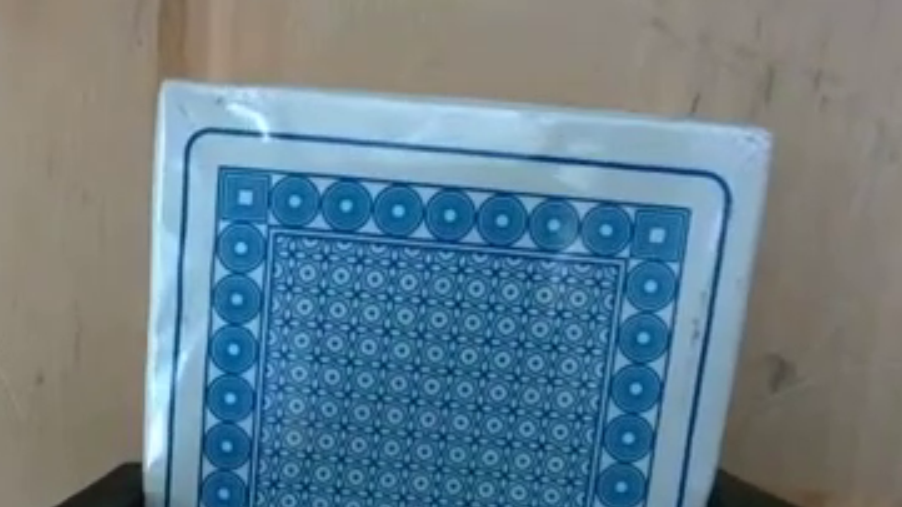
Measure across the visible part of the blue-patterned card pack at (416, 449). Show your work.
Real span ≈ 6.1 cm
Edge pixels: (145, 436), (714, 464)
Span in pixels = sqrt((714 - 145)^2 + (464 - 436)^2) = 570 px
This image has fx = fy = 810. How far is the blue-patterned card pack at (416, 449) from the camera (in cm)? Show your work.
Distance = focal length * real span / span in pixels = 810 * 6.1 / 570 = 8.7 cm
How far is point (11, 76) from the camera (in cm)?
9.2
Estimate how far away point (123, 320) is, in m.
0.097
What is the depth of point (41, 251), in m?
0.096
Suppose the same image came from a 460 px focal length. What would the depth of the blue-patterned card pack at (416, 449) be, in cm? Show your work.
Distance = focal length * real span / span in pixels = 460 * 6.1 / 570 = 4.9 cm
